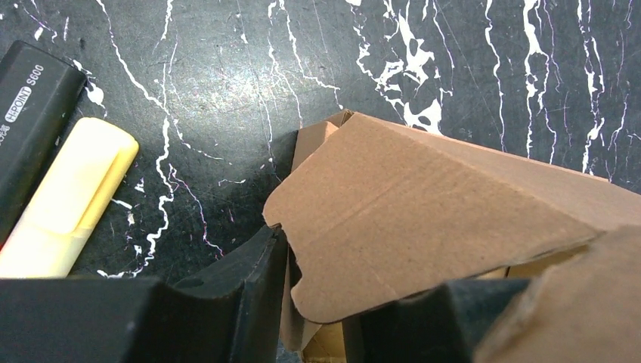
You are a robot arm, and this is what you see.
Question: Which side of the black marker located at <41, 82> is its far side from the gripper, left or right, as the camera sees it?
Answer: Left

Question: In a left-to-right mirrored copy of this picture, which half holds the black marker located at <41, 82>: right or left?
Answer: Right

